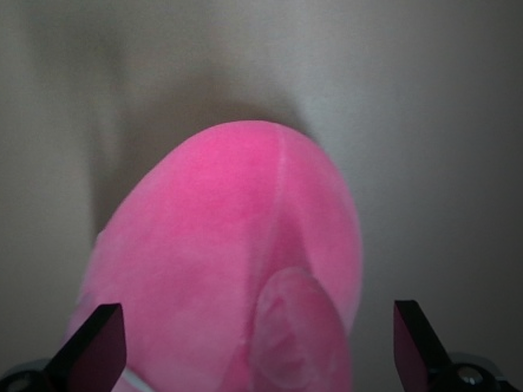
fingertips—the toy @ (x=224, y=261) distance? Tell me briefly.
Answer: Roughly 0.026 metres.
